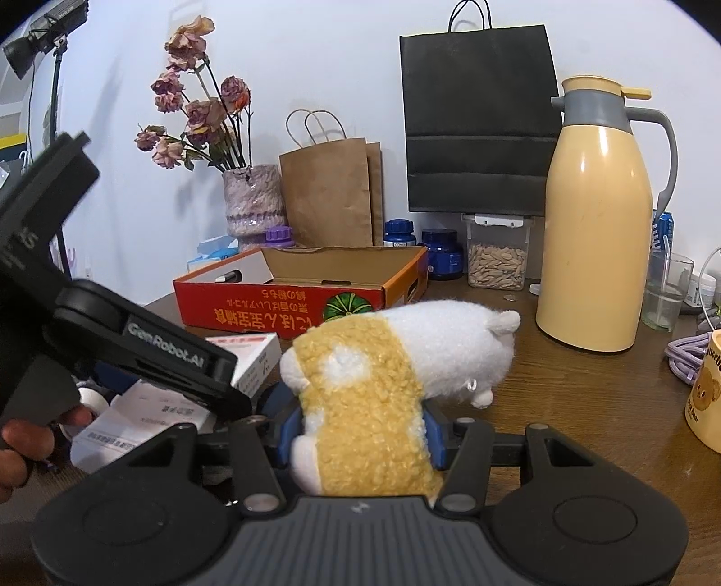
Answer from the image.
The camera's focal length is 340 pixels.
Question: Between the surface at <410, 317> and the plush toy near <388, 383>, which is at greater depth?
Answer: The surface at <410, 317>.

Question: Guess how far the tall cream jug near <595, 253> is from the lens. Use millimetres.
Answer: 278 mm.

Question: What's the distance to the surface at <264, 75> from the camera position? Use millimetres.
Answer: 604 mm.

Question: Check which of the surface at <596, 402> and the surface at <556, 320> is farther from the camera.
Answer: The surface at <556, 320>.

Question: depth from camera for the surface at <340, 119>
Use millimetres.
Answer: 599 mm.

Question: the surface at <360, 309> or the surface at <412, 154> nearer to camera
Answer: The surface at <360, 309>.

